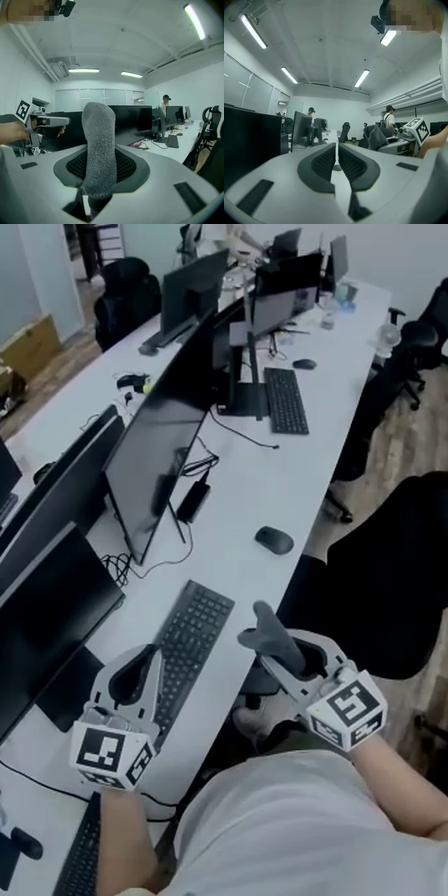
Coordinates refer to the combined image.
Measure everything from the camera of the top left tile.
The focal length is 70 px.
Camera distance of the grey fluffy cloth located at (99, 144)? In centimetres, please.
7.4

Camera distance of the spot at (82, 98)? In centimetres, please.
282.5

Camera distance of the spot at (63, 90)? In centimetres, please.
248.3

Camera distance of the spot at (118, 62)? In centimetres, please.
287.6

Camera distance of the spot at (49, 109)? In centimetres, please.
223.1

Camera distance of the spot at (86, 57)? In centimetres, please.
224.6

